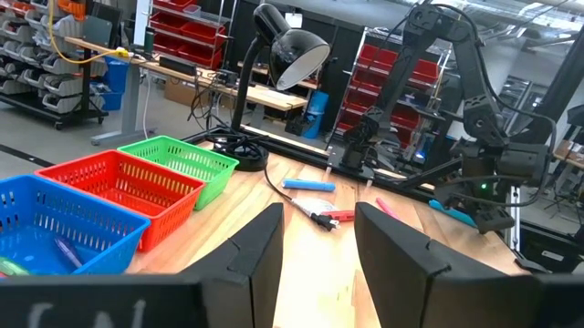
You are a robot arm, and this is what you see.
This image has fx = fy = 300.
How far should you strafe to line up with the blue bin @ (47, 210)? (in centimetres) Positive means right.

-27.8

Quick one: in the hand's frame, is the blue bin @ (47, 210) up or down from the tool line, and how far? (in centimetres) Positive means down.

9.8

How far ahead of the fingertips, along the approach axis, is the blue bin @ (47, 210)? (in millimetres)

184

